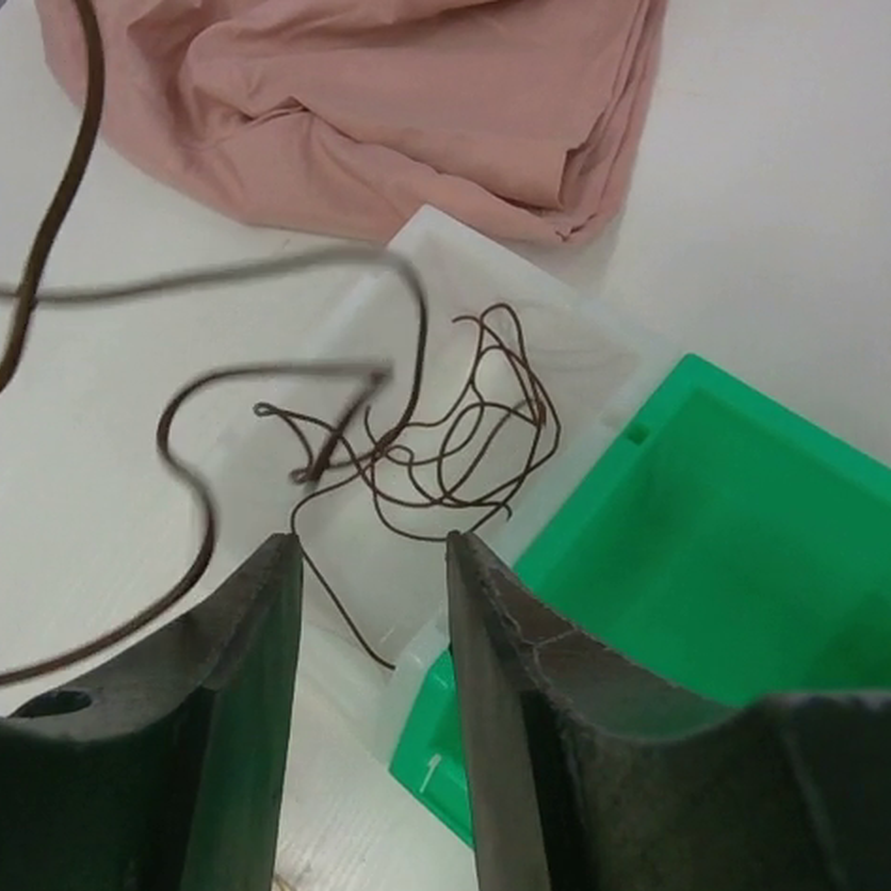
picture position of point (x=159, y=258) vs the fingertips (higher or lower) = higher
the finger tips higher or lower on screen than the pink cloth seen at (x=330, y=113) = lower
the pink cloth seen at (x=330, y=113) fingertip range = 33.2 centimetres
